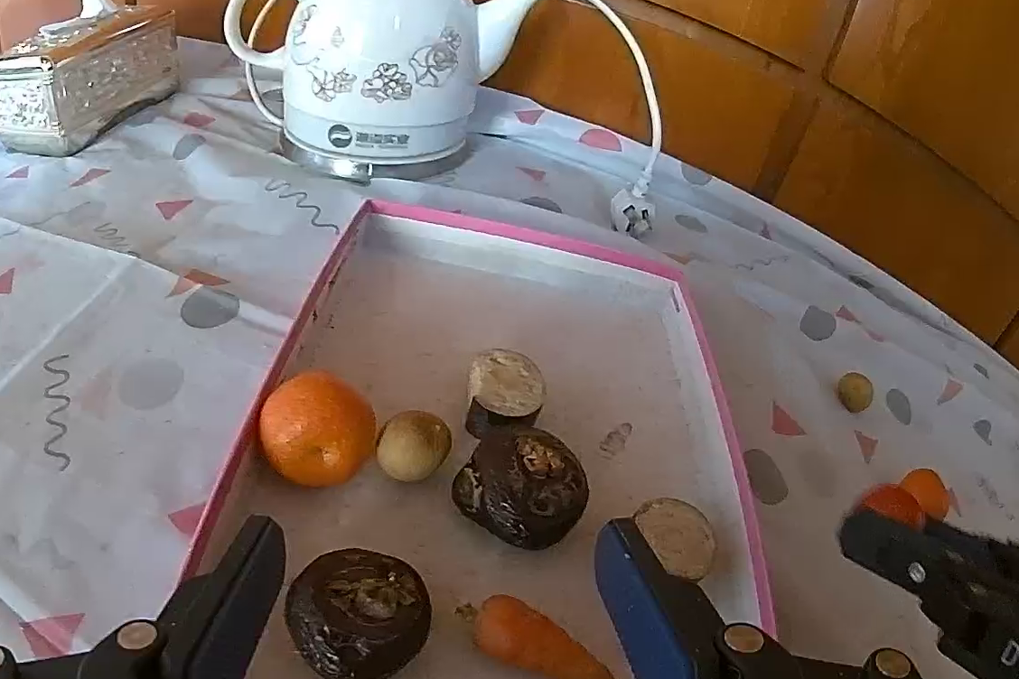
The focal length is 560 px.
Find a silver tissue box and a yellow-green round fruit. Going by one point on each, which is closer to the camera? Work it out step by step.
Silver tissue box: pixel (69, 82), depth ≈ 33.4 cm
Yellow-green round fruit: pixel (415, 441), depth ≈ 19.2 cm
Compare the depths: 19.2 < 33.4
Closer to the camera: yellow-green round fruit
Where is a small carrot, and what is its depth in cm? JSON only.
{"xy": [510, 632], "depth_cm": 15.3}
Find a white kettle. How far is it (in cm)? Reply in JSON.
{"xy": [385, 58], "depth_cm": 31.8}
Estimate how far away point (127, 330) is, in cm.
24.3
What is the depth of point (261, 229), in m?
0.31
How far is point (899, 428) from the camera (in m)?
0.30
